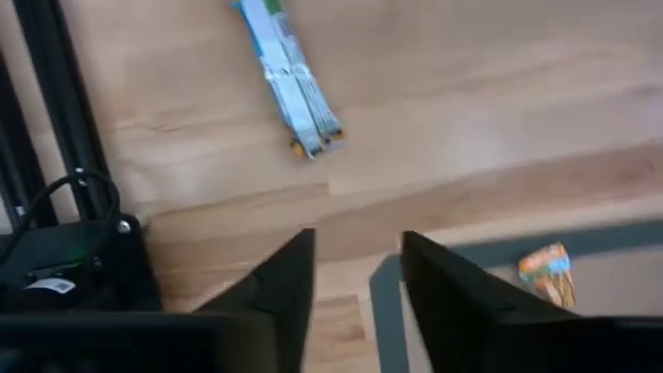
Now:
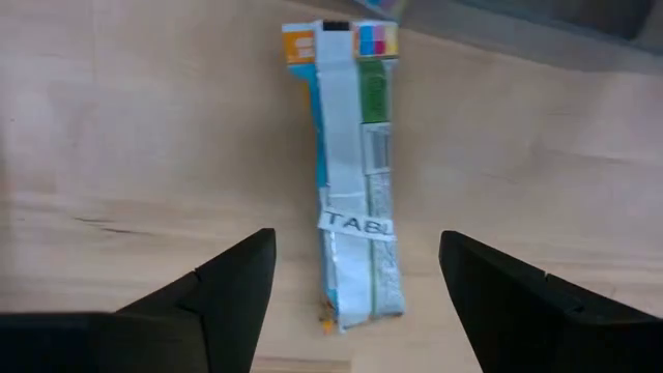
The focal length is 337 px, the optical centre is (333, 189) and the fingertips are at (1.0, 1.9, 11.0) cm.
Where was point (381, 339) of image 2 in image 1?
[340, 159]
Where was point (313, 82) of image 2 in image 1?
[239, 4]
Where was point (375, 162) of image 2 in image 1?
[283, 33]
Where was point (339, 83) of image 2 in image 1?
out of view
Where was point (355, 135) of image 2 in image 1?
[268, 23]
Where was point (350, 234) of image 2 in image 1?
[284, 78]
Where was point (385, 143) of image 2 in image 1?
[284, 22]
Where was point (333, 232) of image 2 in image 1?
[274, 80]
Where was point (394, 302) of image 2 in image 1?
[328, 118]
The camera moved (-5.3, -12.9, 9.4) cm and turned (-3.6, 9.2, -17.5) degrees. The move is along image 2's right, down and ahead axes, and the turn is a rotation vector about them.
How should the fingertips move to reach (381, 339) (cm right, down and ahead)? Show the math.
Same point in image 1: (340, 159)
Lens distortion: small
With the camera's turn undone = (340, 159) rotated by (3.6, -9.2, 17.5) degrees = (298, 133)
Disparity in y = 133 − 339 = -206 px
Pixels from centre = 133 − 189 = -56 px
Depth = (focal length × move down − pixels from centre × move ahead) / disparity = (337 × (-12.9) − (-56) × 9.4) / (-206) = (-4347.3 − (-526.4)) / (-206) = -3820.9 / (-206) = 18.5 cm
Right of the camera = (x − centre x) × depth / focal length = (381 − 333) × 18.5 / 337 = 2.6 cm
Down from the camera = (y − centre y) × depth / focal length = (339 − 189) × 18.5 / 337 = 8.2 cm
Offset = (right, down, depth) − fingertips = (2.6, 8.2, 18.5) − (1.0, 1.9, 11.0) = (1.6, 6.3, 7.5) cm
Between the fingers? no
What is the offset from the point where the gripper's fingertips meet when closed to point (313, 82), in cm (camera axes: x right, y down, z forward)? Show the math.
Same point in image 1: (239, 4)
Lens distortion: small
With the camera's turn undone = (239, 4) rotated by (3.6, -9.2, 17.5) degrees = (244, -64)
Disparity in y = -64 − 82 = -146 px
Pixels from centre = -64 − 189 = -253 px
Depth = (focal length × move down − pixels from centre × move ahead) / disparity = (337 × (-12.9) − (-253) × 9.4) / (-146) = (-4347.3 − (-2378.2)) / (-146) = -1969.1 / (-146) = 13.5 cm
Right of the camera = (x − centre x) × depth / focal length = (313 − 333) × 13.5 / 337 = -0.8 cm
Down from the camera = (y − centre y) × depth / focal length = (82 − 189) × 13.5 / 337 = -4.3 cm
Offset = (right, down, depth) − fingertips = (-0.8, -4.3, 13.5) − (1.0, 1.9, 11.0) = (-1.8, -6.2, 2.5) cm
Between the fingers? no
